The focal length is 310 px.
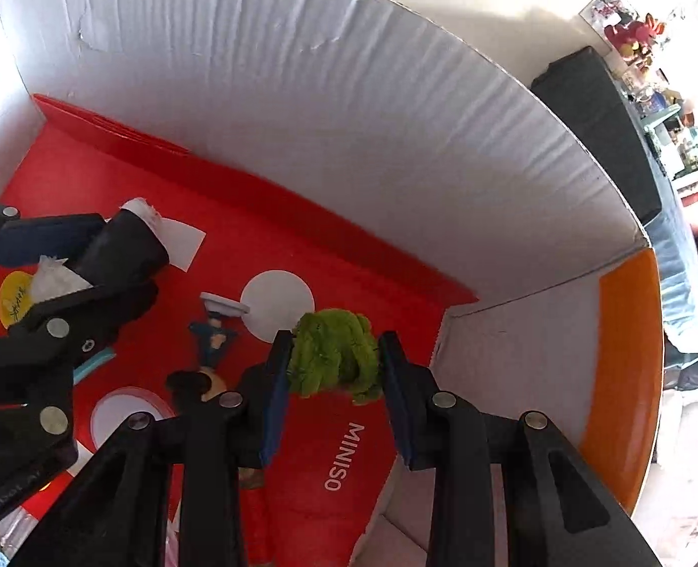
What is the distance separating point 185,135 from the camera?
0.10m

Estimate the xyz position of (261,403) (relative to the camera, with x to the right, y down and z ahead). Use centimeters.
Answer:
(-2.3, 3.2, 7.6)

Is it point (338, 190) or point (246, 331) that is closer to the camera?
point (338, 190)

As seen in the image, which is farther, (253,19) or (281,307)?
(281,307)

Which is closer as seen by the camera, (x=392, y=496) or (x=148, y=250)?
(x=148, y=250)

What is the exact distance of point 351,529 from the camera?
114 millimetres

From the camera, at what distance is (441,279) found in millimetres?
127

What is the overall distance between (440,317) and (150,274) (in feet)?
0.43

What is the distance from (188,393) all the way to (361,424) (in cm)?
7.4

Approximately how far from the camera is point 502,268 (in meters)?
0.10

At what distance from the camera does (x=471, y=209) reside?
0.09 meters

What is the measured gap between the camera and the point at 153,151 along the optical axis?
10.3 cm

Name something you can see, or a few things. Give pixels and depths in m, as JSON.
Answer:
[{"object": "fuzzy green toy", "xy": [335, 358], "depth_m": 0.099}, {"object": "red stick toy", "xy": [259, 520], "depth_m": 0.095}, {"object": "red floor", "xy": [256, 232], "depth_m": 0.131}]

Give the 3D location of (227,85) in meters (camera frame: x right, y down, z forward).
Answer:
(-0.035, -0.057, 0.072)

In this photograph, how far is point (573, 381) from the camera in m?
0.07

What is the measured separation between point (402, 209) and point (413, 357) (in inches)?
2.93

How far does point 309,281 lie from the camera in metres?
0.14

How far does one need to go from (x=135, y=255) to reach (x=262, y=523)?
0.12 metres
